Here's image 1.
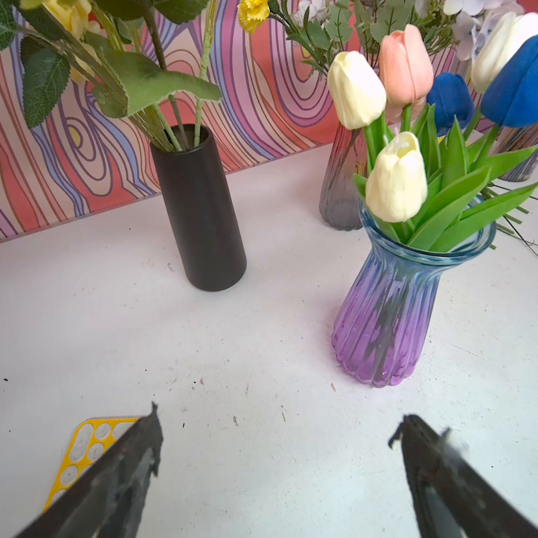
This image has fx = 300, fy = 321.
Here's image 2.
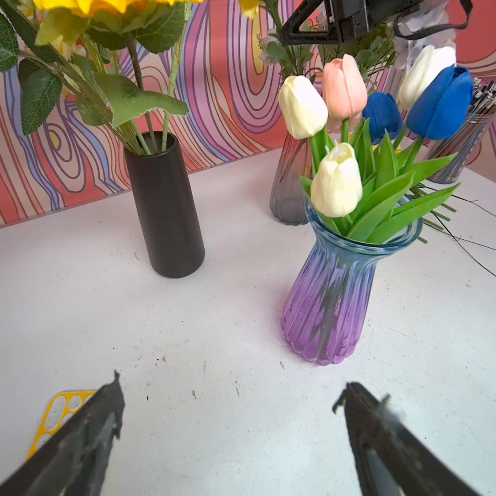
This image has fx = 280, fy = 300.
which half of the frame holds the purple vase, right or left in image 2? right
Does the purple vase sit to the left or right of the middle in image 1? right
